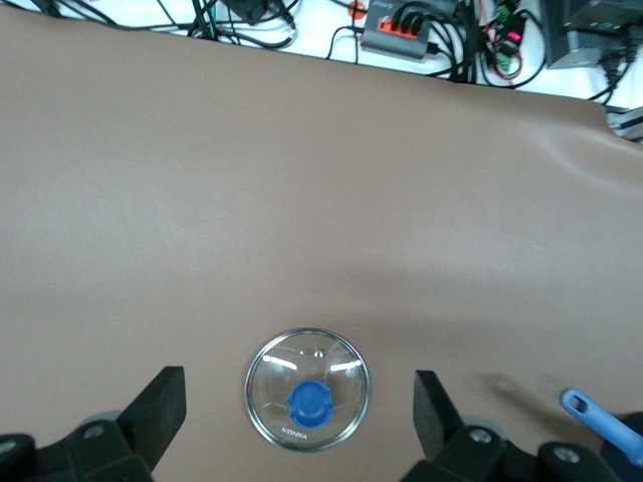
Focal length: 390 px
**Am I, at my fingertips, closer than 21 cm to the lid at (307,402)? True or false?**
false

